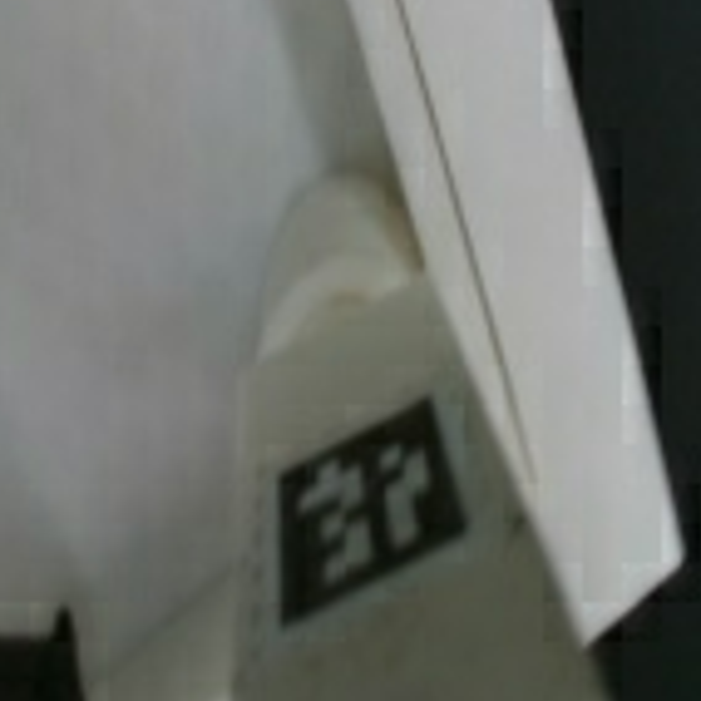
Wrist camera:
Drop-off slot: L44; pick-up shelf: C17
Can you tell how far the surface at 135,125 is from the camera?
Maybe 15.3 centimetres.
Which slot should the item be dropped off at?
Slot L44
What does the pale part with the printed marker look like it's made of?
It looks like plastic, though the blur makes it hard to be sure.
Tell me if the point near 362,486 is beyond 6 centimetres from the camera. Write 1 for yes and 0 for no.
1
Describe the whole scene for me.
A pale part with a rounded end piece and a black-and-white square marker sits near the middle and bottom. A long white piece with a thin dark line along it slants down the right side. Behind them is a plain light grey surface on the left and a very dark area on the right.
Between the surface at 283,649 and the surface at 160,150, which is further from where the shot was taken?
Looks like the surface at 160,150.
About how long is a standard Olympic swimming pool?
50 metres
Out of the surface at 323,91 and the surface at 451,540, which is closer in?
The surface at 451,540 is in front.
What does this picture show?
It is a blurry close-up of a pale part with a square black-and-white marker on it, next to a white piece with a straight edge.
